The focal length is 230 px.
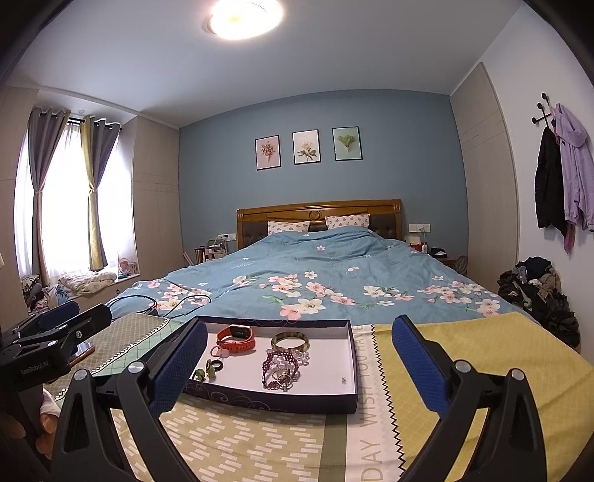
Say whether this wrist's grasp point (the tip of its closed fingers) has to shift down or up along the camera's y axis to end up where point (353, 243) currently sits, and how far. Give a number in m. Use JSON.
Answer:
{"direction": "up", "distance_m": 0.150}

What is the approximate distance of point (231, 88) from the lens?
192.5 cm

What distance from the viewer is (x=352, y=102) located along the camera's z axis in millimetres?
2123

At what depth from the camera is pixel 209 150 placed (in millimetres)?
2574

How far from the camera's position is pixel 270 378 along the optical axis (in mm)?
273

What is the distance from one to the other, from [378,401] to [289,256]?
48.72 inches

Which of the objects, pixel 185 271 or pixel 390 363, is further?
pixel 185 271

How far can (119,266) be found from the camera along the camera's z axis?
2049 millimetres

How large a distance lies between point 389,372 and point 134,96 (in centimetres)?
288.6

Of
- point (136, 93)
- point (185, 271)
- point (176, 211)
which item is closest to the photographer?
point (185, 271)

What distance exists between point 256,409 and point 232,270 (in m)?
1.057

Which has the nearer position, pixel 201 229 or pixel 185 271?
pixel 185 271

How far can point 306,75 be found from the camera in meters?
1.820

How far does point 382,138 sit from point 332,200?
912 mm

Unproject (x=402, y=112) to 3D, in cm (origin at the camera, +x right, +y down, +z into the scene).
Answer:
(119.1, -163.8, 201.5)

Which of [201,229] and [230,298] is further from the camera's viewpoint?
[201,229]

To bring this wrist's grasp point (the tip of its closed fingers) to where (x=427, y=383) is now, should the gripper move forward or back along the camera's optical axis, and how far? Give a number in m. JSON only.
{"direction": "back", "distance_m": 0.061}

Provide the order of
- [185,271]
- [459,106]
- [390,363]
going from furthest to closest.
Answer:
[459,106], [185,271], [390,363]

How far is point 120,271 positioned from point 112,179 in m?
1.104

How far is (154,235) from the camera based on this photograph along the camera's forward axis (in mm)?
2354

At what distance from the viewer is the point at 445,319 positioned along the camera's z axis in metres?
0.522

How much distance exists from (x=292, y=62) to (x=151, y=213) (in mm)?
2270

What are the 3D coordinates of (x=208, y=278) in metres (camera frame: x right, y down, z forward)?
(-0.512, 0.122, 1.224)

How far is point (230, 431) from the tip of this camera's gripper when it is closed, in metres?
0.170

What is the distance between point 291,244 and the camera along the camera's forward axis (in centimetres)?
199.3

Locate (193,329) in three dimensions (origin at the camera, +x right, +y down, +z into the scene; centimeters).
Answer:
(-4.9, 3.4, 9.4)

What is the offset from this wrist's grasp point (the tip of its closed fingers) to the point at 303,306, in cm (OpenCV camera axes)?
(1.4, 11.3, 54.3)
